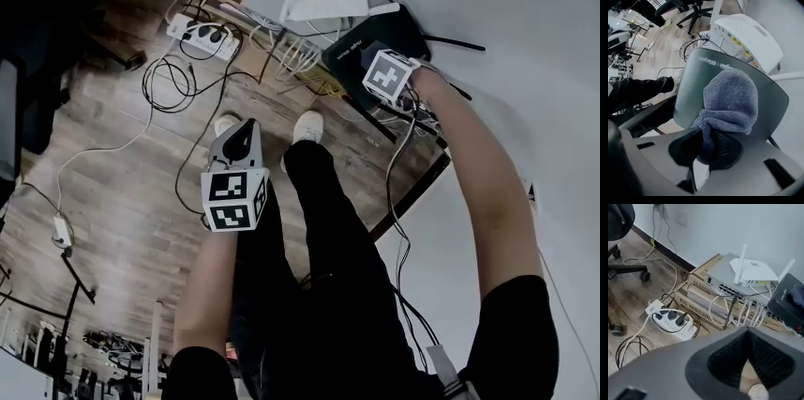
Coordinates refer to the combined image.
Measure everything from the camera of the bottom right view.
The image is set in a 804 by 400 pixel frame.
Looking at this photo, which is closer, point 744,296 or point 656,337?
point 744,296

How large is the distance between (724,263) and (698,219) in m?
0.344

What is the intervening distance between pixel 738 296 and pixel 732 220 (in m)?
0.370

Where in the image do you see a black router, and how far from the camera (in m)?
(785,297), 0.274 m

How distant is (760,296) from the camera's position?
0.327 m

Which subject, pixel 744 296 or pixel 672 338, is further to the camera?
pixel 672 338

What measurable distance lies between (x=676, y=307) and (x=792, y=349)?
51.1 centimetres

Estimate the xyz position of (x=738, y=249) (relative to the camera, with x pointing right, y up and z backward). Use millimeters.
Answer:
(154, 264, -496)

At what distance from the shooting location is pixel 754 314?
0.349m

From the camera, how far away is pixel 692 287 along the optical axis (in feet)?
1.433

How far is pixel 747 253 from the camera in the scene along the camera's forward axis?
0.482m

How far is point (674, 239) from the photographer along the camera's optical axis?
0.719m

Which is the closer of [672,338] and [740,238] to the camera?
[740,238]

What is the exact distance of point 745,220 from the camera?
0.373 metres

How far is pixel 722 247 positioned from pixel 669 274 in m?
0.457

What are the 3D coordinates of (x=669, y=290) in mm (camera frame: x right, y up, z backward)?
(-237, 69, -751)

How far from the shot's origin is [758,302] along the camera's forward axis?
1.064 feet

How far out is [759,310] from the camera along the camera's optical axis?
333mm
